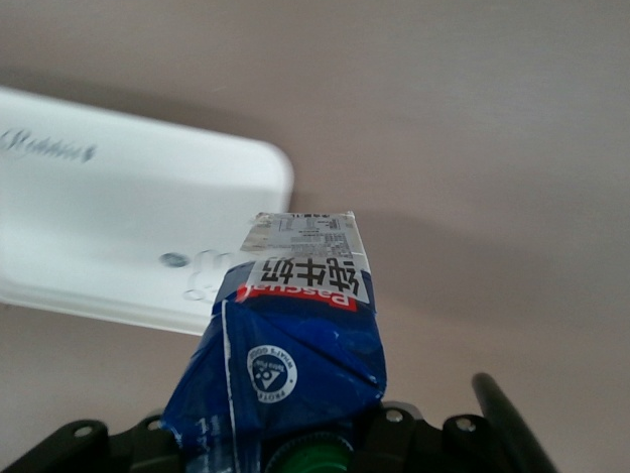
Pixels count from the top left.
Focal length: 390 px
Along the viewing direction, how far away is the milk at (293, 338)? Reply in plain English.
The milk at (293, 338) sits 12.4 centimetres from the camera.
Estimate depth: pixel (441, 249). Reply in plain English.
From the viewpoint of this photo, pixel (441, 249) is 40.7 centimetres away.
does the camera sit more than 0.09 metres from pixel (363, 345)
Yes.
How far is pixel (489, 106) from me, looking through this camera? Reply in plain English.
Relative to the camera, pixel (489, 106) sits at a depth of 35.8 centimetres.
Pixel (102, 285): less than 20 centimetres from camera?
No.
